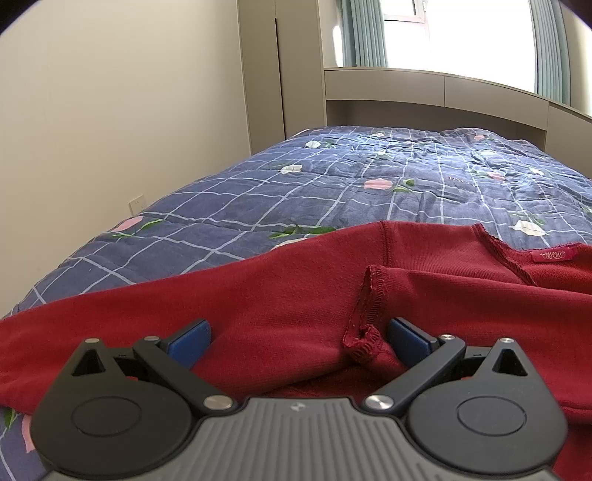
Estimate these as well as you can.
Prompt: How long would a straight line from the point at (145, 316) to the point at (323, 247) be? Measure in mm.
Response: 140 millimetres

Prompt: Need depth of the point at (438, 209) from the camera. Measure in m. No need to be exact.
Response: 0.30 metres

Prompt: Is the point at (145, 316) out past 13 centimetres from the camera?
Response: Yep

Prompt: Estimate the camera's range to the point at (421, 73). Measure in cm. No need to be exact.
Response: 115 centimetres

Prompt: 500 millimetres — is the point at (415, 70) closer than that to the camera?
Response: Nope

